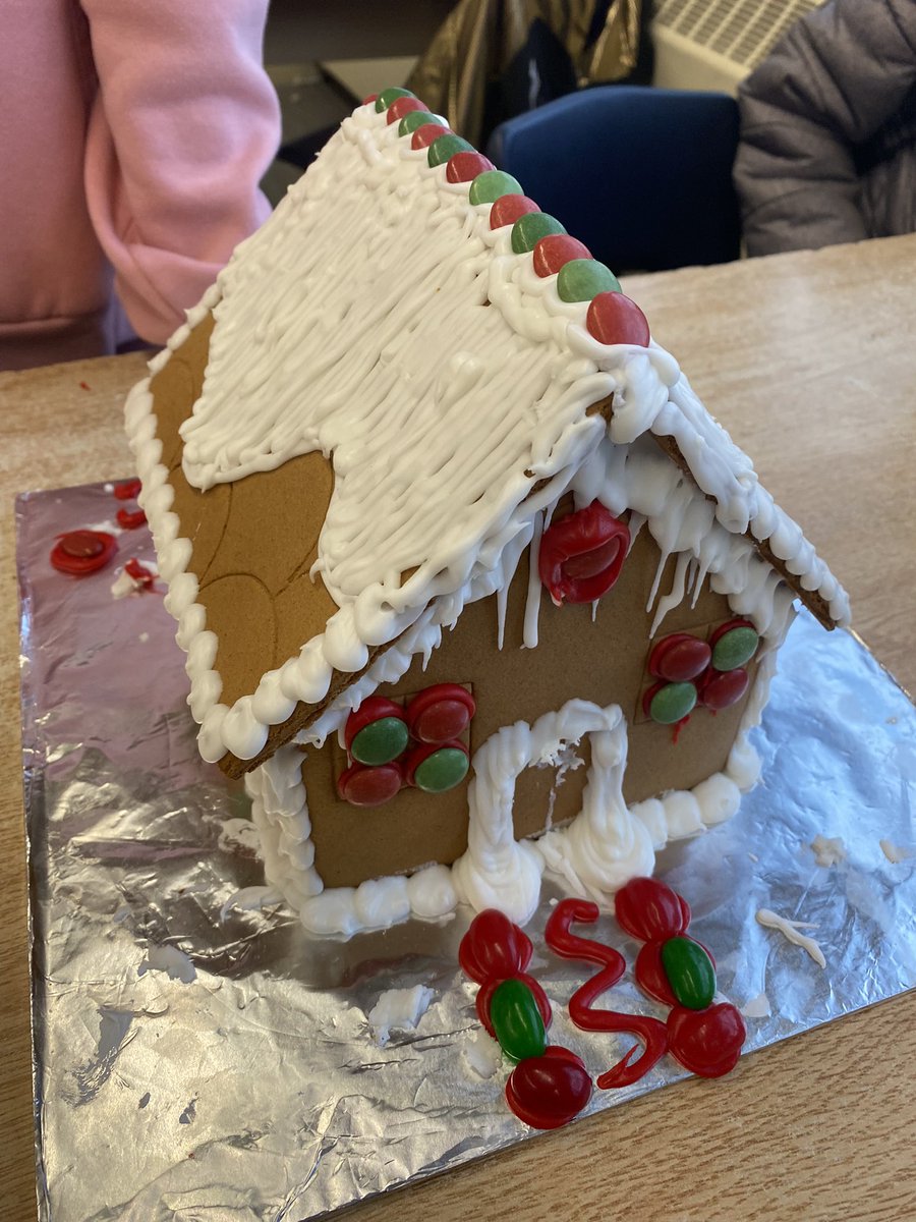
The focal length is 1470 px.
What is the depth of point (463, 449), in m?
0.311
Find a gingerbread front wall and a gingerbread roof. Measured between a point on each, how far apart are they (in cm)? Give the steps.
Gingerbread front wall: at (526, 698), depth ≈ 35.8 cm
Gingerbread roof: at (434, 418), depth ≈ 32.1 cm
Difference across the image ≈ 6.7 cm
Depth difference = 35.8 − 32.1 = 3.7 cm
Total distance = √(difference across the image² + depth difference²) = √(6.7² + 3.7²) = 7.7 cm
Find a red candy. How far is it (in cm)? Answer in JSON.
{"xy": [597, 988], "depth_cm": 36.7}
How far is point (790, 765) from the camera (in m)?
0.426
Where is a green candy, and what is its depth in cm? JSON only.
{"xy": [517, 1020], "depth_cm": 35.5}
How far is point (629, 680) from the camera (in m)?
0.367
